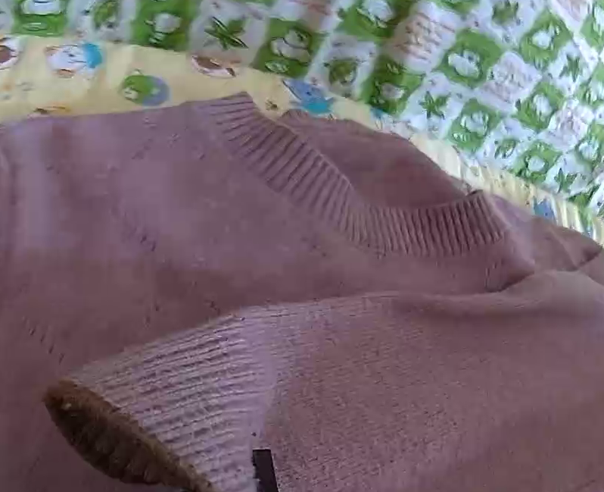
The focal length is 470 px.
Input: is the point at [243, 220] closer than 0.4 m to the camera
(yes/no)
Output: Yes
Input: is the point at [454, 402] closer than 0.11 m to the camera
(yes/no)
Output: No
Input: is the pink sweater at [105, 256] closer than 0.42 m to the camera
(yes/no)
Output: Yes
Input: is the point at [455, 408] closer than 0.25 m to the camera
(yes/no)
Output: Yes
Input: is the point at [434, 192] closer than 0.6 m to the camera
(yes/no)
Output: Yes
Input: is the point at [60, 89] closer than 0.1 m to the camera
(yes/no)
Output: No
